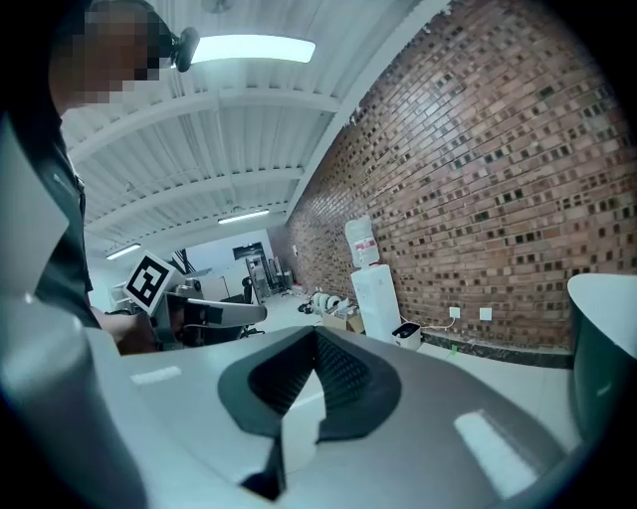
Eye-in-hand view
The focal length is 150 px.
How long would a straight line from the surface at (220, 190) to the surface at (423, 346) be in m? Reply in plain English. Roughly 3.82m.
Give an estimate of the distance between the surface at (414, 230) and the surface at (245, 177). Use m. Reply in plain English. It's about 2.66m.
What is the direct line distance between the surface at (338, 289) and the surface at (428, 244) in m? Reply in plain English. 1.74m or so.
